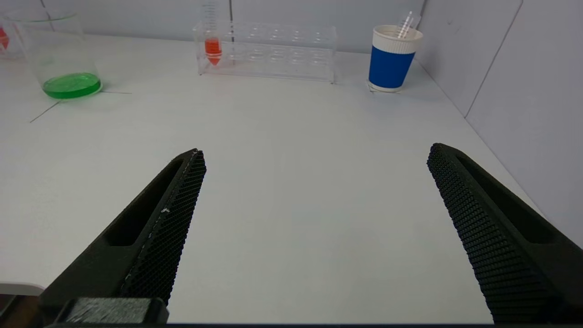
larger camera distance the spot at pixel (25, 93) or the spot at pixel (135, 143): the spot at pixel (25, 93)
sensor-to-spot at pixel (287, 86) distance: 49.6 cm
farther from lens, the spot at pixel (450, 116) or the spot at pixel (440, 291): the spot at pixel (450, 116)
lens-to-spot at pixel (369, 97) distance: 48.4 cm
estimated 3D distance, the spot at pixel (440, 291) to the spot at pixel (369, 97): 33.2 cm
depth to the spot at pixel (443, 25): 53.4 cm
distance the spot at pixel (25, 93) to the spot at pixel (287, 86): 38.9 cm
